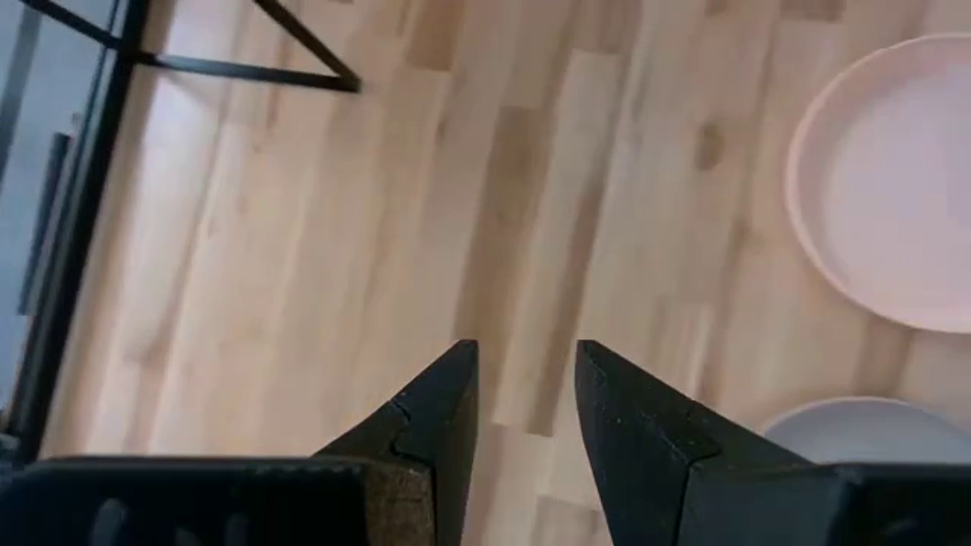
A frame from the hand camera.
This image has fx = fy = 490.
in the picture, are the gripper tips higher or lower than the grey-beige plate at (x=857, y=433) higher
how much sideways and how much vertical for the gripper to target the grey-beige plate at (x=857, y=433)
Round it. 23 cm to the right, 15 cm down
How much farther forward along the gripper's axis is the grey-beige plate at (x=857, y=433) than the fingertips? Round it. ~17 cm
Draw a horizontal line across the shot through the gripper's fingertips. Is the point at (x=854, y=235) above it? yes
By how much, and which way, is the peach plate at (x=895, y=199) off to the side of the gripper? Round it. 26 cm to the right
